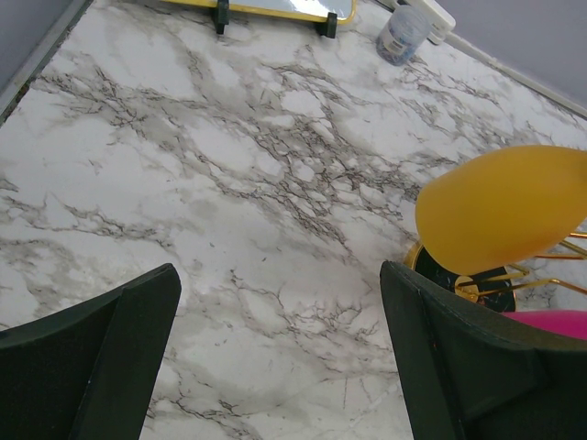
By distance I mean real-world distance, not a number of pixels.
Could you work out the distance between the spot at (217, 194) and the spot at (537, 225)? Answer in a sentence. The distance is about 28.4 centimeters.
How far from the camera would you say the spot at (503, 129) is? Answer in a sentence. It's roughly 57.5 centimeters from the lens.
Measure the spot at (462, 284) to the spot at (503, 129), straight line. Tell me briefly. Roughly 30.6 centimeters in a straight line.
